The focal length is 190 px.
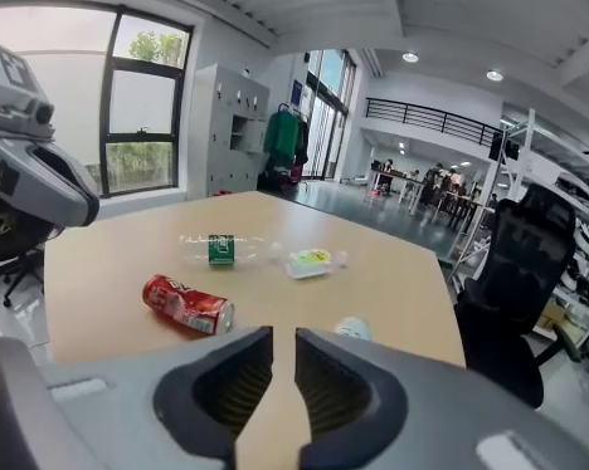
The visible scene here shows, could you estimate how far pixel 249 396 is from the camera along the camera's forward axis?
0.08 metres

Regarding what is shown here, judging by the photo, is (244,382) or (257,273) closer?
(244,382)

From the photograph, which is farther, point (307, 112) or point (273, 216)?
point (307, 112)

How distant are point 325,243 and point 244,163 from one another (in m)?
2.07

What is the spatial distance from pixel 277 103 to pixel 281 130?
0.53 m

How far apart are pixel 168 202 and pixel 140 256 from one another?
2.07 m

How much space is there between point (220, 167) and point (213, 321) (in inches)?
82.51

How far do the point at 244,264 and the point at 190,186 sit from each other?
2.06 meters

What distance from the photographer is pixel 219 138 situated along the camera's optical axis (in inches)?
71.36

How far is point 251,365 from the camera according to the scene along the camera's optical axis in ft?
0.27

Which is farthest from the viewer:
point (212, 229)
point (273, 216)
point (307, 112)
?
point (307, 112)

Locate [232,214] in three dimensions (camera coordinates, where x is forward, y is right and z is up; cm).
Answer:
(70.8, -24.2, 8.1)

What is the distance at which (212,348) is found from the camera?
7.4 cm

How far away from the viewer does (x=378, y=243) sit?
683 mm

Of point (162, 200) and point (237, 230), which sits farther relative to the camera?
point (162, 200)

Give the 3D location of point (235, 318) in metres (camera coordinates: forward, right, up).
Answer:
(0.280, -0.093, -0.135)

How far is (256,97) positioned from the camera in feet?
6.49

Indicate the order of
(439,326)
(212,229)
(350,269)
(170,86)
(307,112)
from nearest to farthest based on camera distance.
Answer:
(439,326) → (350,269) → (212,229) → (170,86) → (307,112)

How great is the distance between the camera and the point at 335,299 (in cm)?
36.5

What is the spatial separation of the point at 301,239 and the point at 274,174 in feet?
9.58

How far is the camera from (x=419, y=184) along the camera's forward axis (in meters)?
3.47

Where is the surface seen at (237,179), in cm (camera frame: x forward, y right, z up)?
(228.0, -72.2, 71.4)

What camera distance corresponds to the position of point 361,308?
0.35 meters
